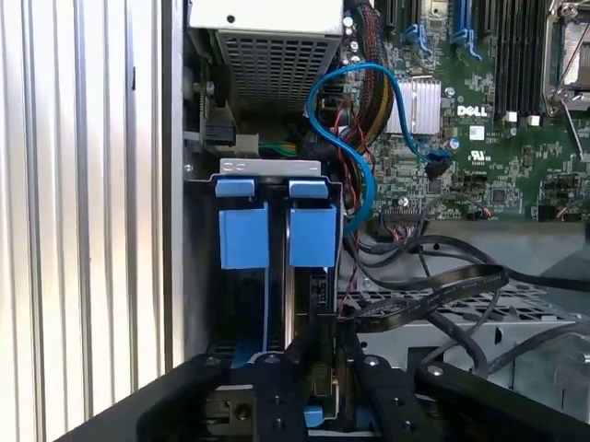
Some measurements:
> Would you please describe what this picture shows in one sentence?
The picture looks down into an open Dell computer, with a green circuit board, assorted cables and a bay with blue plastic tabs, while black gripper parts reach in from the bottom edge.
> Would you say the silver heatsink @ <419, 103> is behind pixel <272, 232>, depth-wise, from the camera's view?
yes
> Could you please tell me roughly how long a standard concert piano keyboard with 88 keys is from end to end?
A standard 88-key piano keyboard is about 1.2 metres (roughly 4 feet) long.
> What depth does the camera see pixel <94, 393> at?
30.0 cm
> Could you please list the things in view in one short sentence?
In view are a green circuit board, a silver heatsink, black cables, a blue cable, blue plastic tabs, a ridged pale panel and black gripper parts.
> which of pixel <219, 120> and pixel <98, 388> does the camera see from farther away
pixel <98, 388>
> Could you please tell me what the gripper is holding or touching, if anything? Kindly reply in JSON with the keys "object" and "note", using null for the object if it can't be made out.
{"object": null, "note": "The dark gripper parts overlap other dark parts, so it isn't clear whether anything is held or touched."}
